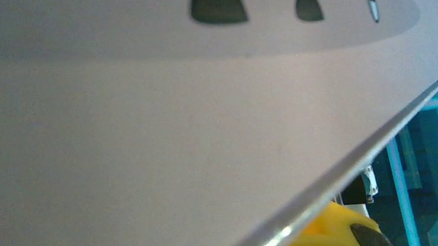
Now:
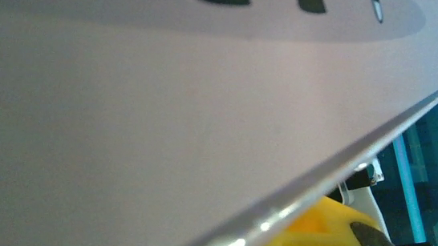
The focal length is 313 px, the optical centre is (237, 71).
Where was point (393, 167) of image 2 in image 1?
[387, 173]
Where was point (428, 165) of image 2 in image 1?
[422, 172]
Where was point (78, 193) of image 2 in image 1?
out of view
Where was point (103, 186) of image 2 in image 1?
out of view
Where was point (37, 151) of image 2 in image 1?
out of view
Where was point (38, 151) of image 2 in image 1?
out of view
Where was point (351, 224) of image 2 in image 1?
on the gripper
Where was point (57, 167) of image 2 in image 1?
out of view
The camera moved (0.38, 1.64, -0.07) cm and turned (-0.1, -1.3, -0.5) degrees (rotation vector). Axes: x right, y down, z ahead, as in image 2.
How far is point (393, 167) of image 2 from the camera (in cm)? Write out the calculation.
Same point in image 1: (387, 173)
Lens distortion: small
Corrected for the turn = (387, 173) rotated by (0.1, 1.3, 0.5) degrees = (395, 175)
Parallax in y = 175 - 167 = 8 px, too small to triangulate
Depth by eye ~ 56.3 cm
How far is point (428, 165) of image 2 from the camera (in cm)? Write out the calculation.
Same point in image 1: (422, 172)
Lens distortion: small
Corrected for the turn = (422, 172) rotated by (0.1, 1.3, 0.5) degrees = (431, 174)
Parallax in y = 174 - 165 = 9 px, too small to triangulate
Depth by eye ~ 54.7 cm
